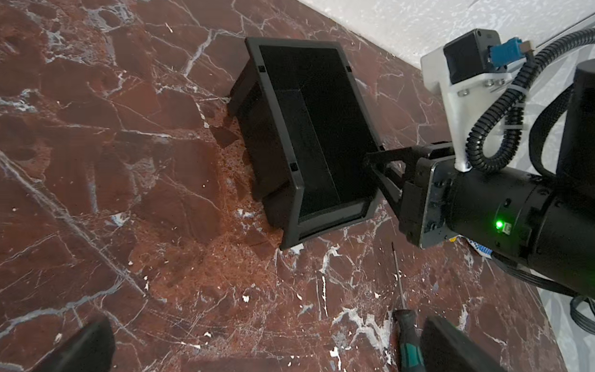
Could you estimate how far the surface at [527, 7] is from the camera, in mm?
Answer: 629
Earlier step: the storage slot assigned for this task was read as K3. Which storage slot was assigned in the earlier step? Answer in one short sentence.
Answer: The assigned storage slot was K3.
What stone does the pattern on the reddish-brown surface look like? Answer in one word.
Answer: Marble
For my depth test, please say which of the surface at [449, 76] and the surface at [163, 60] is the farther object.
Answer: surface at [163, 60]
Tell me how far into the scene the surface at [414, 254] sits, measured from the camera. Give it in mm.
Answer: 458
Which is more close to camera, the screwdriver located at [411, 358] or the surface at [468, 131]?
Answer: surface at [468, 131]
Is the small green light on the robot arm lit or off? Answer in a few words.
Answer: It is lit.
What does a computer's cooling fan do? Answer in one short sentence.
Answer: It moves air to carry heat away from the computer's parts.
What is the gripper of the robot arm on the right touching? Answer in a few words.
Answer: The edge of a black bin
